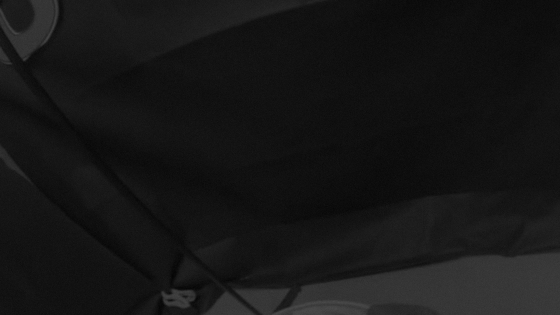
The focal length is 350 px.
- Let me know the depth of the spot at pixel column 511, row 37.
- 532 mm
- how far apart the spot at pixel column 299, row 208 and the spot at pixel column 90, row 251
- 586 mm
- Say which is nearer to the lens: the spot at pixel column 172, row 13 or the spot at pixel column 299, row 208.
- the spot at pixel column 172, row 13
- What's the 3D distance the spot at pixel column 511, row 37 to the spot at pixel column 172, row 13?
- 633 mm
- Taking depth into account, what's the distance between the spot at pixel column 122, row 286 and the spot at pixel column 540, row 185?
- 1274 mm
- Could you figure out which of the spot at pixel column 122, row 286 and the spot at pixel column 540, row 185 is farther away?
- the spot at pixel column 122, row 286
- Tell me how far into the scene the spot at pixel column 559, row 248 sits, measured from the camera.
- 737 mm
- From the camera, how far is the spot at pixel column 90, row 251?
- 781 mm
